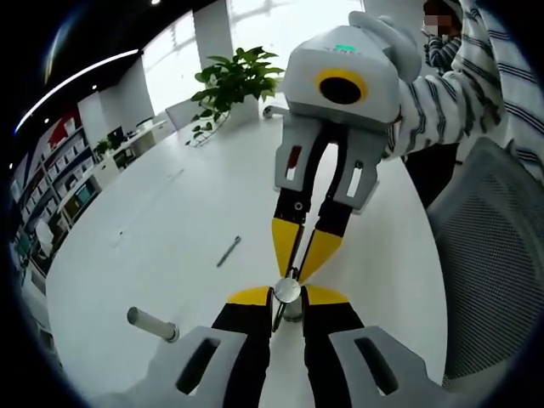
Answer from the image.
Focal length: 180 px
Q: Pick the farther one: the potted plant near (234, 81) or the point at (387, 195).
A: The potted plant near (234, 81).
Q: The point at (314, 280) or the point at (289, 286), farther from camera?
A: The point at (314, 280).
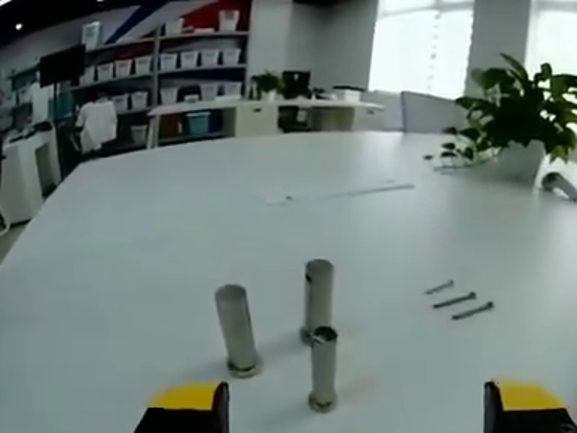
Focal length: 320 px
Q: Pick the farther one: the potted plant near (524, 107) or the point at (137, 72).
A: The point at (137, 72).
Q: The point at (365, 137) or the point at (537, 217), farther from camera?
A: The point at (365, 137).
